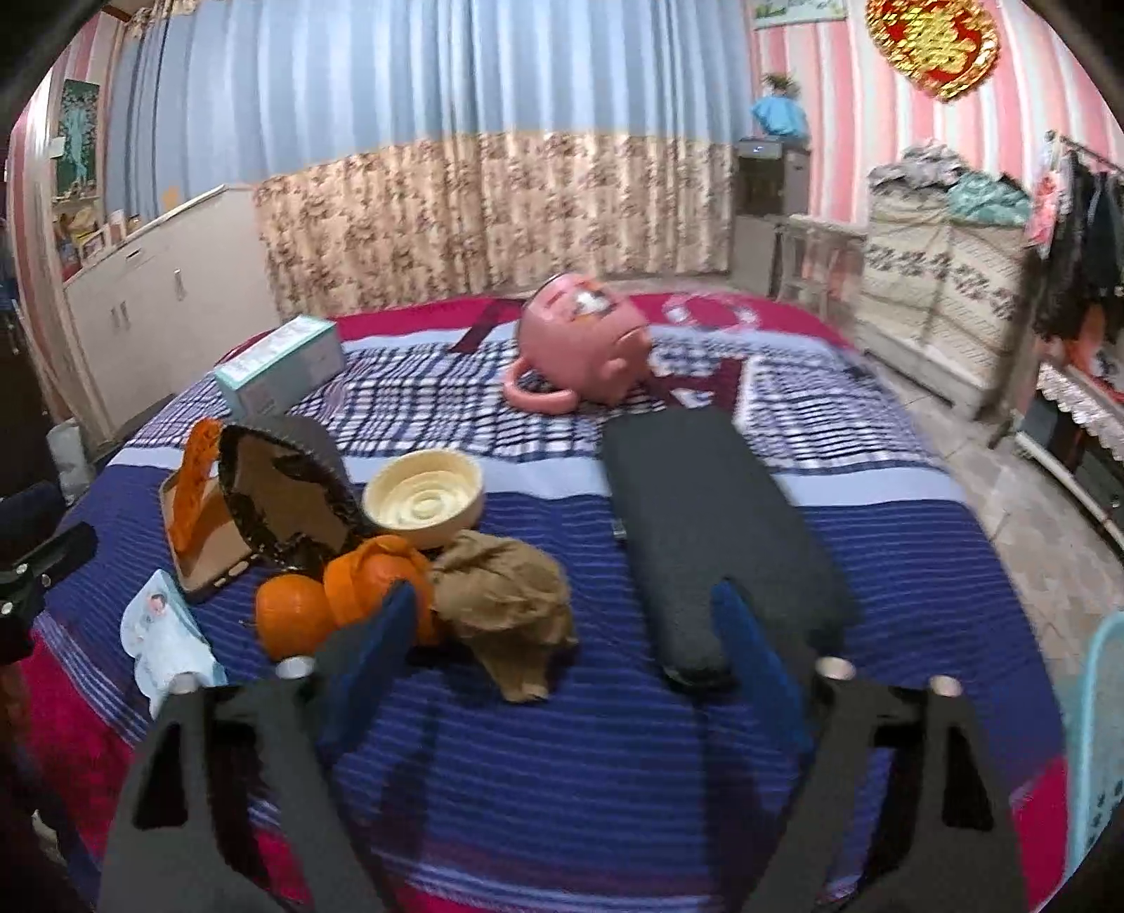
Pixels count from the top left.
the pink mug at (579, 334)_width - 8.8 centimetres
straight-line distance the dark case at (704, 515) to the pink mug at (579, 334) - 13.0 centimetres
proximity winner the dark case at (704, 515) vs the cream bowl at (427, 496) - the dark case
